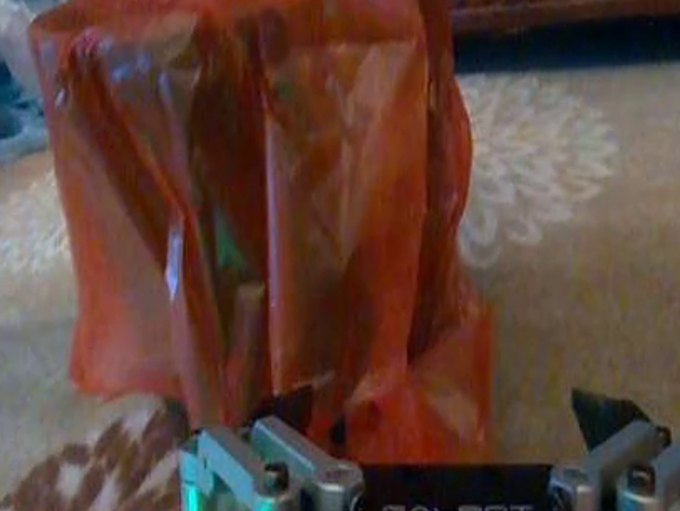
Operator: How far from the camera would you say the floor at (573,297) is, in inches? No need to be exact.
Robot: 19
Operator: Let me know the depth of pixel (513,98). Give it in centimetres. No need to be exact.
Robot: 81
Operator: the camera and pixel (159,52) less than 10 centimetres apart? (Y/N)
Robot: N
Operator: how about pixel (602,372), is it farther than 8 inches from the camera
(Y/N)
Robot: Y
